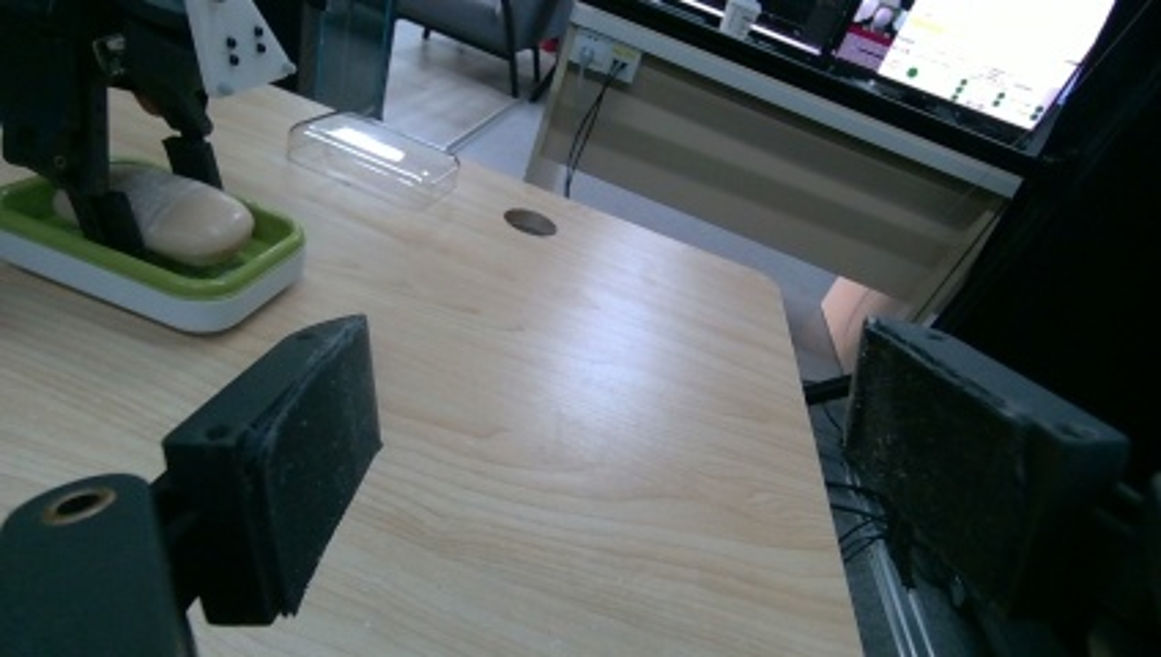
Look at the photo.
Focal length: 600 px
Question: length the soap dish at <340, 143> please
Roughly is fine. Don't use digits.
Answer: Thirteen centimetres

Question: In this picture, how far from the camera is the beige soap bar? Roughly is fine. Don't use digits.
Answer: Thirty centimetres

